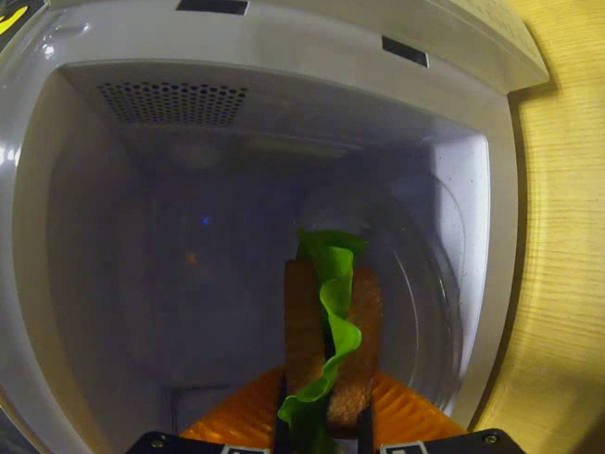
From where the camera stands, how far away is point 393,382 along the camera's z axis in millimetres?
104

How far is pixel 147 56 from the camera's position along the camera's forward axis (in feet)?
0.211

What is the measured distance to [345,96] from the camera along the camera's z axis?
0.318 ft

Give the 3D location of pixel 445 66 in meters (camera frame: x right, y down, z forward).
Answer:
(0.061, -0.082, 0.102)

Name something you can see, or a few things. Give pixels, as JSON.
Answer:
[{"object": "glass turntable", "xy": [416, 276]}]

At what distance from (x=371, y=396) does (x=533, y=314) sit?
0.115 meters

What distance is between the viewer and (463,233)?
137mm

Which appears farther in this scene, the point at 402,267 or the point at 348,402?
the point at 402,267

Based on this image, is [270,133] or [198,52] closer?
[198,52]

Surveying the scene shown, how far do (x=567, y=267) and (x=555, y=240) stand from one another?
0.73 inches

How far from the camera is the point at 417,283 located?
162mm

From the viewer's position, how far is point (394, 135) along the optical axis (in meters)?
0.136

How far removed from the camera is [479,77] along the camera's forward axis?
0.105 m

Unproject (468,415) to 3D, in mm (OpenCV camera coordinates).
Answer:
(107, 138, 132)

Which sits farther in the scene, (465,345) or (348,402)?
(465,345)

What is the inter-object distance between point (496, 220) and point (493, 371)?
122 millimetres

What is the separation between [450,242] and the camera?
14.4cm

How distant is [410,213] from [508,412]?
17.3 centimetres
